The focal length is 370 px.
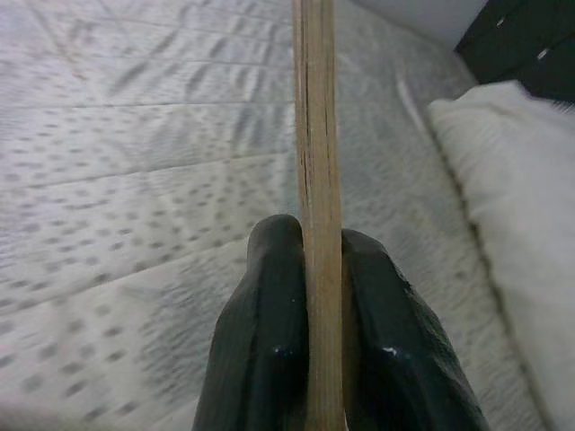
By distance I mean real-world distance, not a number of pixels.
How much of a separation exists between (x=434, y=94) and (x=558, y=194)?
0.548 m

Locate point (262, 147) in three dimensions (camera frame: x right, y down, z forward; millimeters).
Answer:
(-36, -83, 453)

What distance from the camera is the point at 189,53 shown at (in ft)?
1.756

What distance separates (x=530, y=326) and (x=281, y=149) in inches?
13.39

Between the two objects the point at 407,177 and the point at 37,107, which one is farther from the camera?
the point at 407,177

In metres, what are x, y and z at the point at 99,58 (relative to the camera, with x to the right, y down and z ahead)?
(-0.234, -0.190, 0.441)

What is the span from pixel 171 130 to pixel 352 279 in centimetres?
38.3

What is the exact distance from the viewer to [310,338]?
6.7cm

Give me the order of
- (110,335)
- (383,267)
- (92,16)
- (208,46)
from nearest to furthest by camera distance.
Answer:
(383,267) → (110,335) → (92,16) → (208,46)

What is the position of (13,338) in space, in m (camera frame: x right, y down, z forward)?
(-0.169, 0.075, 0.221)

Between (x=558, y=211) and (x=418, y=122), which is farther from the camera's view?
(x=418, y=122)

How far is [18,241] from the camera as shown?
0.259 metres

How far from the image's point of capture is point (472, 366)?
14.12 inches

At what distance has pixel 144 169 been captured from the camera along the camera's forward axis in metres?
0.352

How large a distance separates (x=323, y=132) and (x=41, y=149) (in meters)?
0.335

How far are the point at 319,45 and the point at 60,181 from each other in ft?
0.990

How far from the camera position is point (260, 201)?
38.6cm

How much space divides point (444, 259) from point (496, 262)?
0.060 metres

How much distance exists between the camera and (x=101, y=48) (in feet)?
1.498

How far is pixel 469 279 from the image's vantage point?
0.462m

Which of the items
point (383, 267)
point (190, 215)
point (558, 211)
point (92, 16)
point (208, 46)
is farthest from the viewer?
point (208, 46)

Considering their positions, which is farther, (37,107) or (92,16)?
(92,16)

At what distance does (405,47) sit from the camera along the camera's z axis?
1.091m
